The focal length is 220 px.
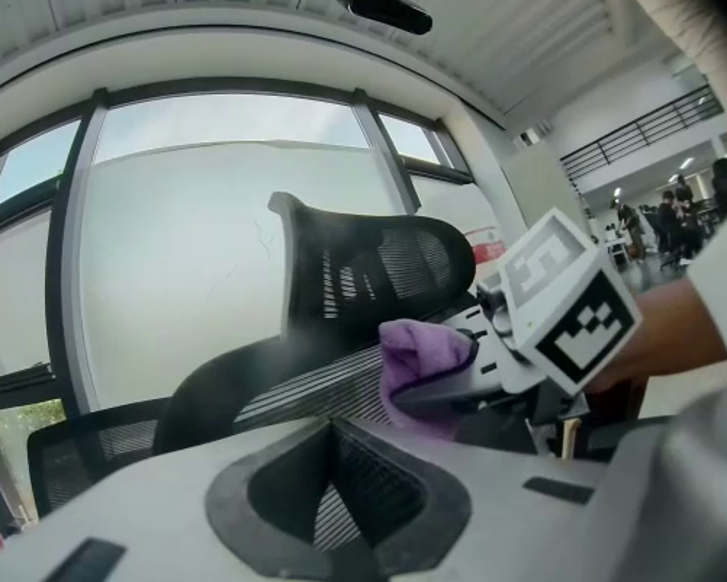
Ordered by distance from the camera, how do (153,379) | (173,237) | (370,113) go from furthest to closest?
(370,113) → (173,237) → (153,379)

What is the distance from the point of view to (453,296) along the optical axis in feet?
1.164

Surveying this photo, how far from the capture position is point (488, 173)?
161.0cm

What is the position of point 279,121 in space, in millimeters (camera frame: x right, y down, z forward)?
(-446, -1004, 1041)

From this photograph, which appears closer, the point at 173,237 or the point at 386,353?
the point at 386,353

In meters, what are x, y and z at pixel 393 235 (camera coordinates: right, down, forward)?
(0.047, -0.083, 0.331)

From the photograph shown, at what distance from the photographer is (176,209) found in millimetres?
675

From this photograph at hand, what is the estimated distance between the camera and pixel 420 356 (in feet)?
0.573

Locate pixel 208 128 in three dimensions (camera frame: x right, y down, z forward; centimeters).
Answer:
(-76.1, -87.6, 81.9)

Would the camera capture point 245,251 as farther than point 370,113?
No

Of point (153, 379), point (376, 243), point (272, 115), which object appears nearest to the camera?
point (376, 243)

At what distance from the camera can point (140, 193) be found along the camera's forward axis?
59.5cm

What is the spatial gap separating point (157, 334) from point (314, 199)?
2.966 ft

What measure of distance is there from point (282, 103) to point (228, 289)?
1236mm

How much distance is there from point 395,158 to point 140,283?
1.453 metres

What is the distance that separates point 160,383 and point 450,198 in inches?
46.25

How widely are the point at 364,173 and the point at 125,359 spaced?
147.3 centimetres

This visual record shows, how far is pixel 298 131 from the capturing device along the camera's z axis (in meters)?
1.087

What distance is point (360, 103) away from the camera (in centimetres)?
130.5

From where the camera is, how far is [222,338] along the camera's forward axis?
2.269 feet

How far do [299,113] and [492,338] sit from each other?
157.3cm

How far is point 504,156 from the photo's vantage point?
67.40 inches

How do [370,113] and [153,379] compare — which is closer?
[153,379]
